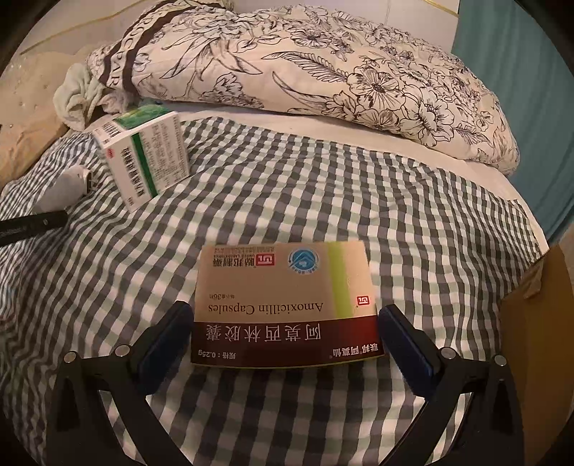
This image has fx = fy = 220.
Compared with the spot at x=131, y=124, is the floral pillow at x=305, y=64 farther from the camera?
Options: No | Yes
Yes
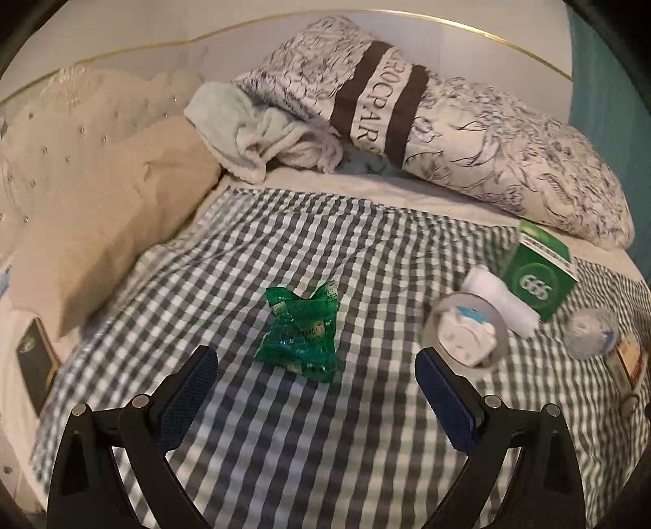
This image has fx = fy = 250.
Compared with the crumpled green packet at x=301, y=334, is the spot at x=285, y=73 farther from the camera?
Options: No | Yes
Yes
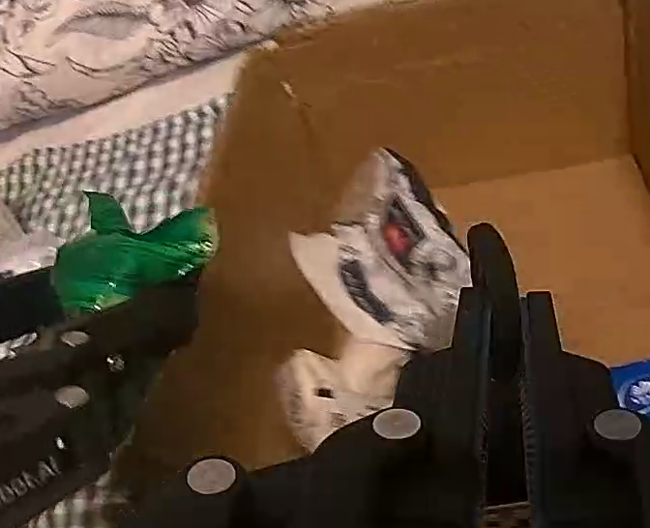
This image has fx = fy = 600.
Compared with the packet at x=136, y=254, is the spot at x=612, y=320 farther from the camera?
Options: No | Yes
Yes
